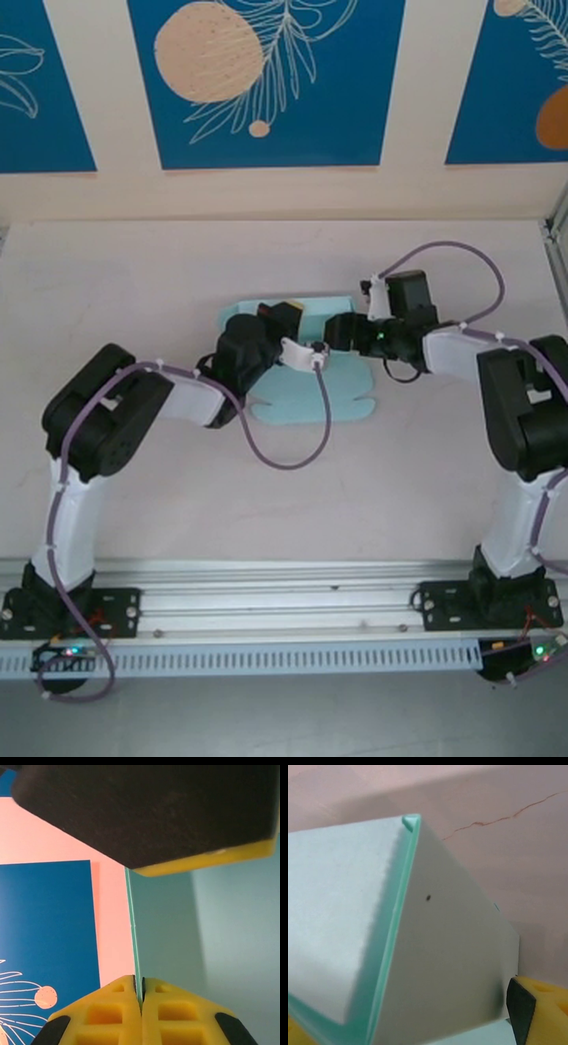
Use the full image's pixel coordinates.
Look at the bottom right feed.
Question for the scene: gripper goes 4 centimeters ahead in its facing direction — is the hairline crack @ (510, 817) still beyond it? Yes
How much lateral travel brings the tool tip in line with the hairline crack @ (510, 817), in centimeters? Right 4.5 centimeters
